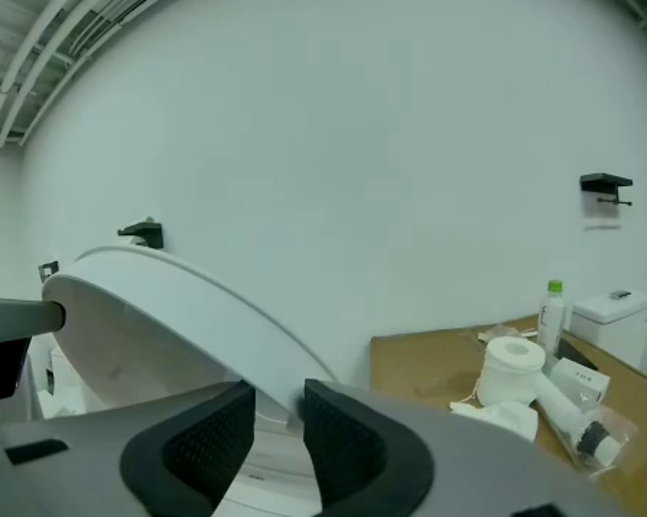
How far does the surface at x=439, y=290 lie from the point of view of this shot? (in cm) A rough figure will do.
It's about 60 cm away.

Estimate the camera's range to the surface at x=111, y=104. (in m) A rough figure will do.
0.66 m from the camera.

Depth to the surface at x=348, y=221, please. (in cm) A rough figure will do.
It's 62 cm away.

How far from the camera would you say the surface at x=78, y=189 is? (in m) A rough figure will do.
Maybe 0.71 m.

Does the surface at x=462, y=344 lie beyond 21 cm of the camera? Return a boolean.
true

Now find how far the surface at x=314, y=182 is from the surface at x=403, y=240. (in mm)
Around 297 mm.

